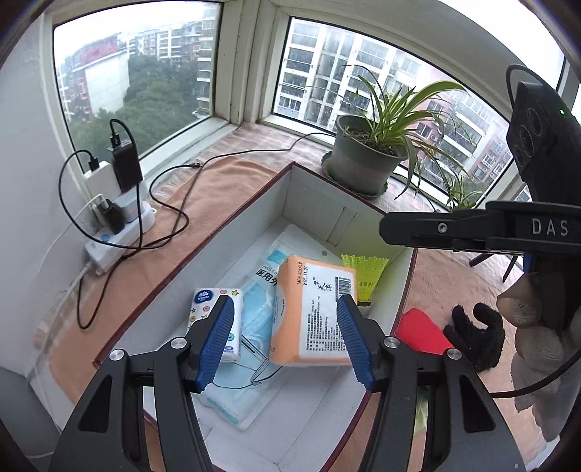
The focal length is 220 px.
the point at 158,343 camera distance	19.1 cm
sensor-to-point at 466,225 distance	7.3 cm
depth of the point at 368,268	25.0 cm
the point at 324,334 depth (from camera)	19.8 cm
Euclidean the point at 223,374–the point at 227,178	31.5 cm
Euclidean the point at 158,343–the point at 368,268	25.1 cm
